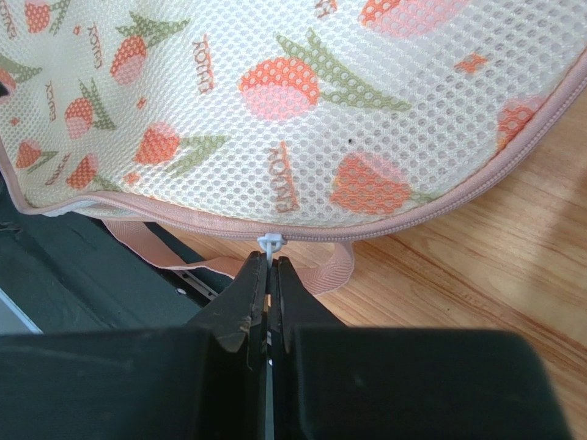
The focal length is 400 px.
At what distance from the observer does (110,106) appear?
17.7 cm

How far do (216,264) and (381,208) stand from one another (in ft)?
0.424

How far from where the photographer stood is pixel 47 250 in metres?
0.298

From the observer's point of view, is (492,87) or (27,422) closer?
(27,422)

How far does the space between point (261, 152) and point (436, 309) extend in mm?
107

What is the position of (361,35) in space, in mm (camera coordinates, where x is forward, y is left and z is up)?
(127, -22, 59)

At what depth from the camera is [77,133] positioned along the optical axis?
18.8 cm

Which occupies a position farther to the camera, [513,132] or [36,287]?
[36,287]

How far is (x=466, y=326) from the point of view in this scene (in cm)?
17.4

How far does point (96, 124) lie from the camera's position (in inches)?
7.11

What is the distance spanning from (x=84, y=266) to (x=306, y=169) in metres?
0.225

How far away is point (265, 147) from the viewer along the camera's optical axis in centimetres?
13.5

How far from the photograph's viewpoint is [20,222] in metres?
0.311

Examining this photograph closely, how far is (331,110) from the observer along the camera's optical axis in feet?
0.424

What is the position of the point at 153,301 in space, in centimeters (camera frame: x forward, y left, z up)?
(25.6, 9.3, -5.4)

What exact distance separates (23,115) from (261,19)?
6.08 inches

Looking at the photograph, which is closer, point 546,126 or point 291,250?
point 546,126

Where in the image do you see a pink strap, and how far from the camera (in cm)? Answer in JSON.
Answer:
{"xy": [325, 271], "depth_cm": 19.5}
